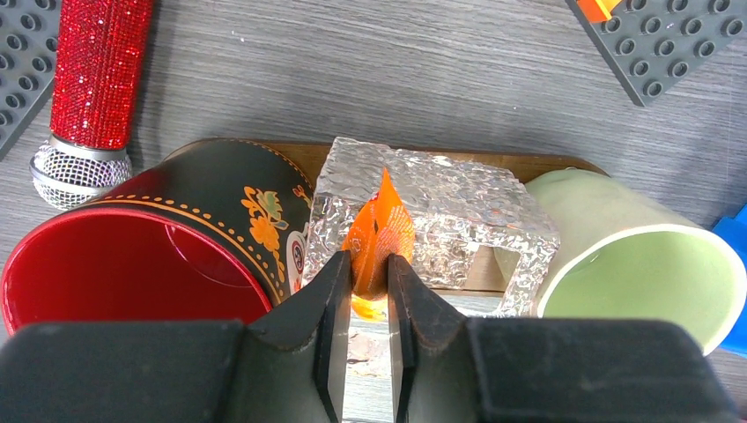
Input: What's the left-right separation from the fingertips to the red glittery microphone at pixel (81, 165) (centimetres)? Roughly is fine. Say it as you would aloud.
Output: Sixteen centimetres left.
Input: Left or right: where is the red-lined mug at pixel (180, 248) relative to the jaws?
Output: Left.
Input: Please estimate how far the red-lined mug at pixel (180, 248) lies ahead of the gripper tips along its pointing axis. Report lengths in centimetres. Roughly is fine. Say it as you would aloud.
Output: Six centimetres.
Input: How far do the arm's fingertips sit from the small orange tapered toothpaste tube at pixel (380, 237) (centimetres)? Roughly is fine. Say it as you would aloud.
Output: Two centimetres.
